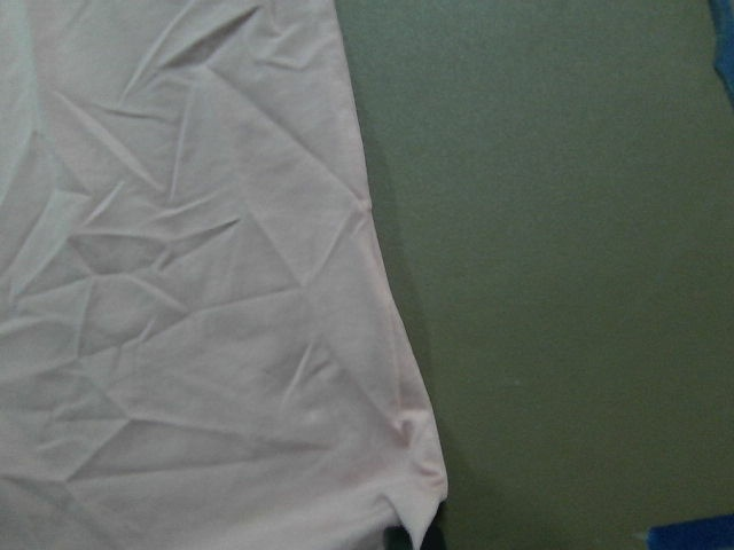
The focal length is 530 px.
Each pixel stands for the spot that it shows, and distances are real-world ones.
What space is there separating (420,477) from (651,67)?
152mm

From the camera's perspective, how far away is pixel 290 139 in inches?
7.17

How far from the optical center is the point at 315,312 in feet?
0.580

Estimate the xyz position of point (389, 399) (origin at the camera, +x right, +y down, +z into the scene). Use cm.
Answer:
(0.7, 4.1, 17.2)

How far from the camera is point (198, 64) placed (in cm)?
18.8

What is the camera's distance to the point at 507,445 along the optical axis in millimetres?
168

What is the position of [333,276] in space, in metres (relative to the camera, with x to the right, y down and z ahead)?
(-0.012, 0.001, 0.177)

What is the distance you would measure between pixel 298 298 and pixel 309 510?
0.069 meters

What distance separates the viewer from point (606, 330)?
0.167 m

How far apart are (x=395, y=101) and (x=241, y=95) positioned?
54 mm

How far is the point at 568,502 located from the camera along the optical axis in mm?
165

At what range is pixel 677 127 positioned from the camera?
0.169 meters

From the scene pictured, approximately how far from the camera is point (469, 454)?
0.555 feet

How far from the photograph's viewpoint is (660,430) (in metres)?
0.164

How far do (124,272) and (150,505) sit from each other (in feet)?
0.264

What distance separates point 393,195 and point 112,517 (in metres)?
0.145

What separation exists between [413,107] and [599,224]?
72 millimetres

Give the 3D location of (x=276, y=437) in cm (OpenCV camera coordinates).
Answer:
(-3.0, 5.4, 17.6)
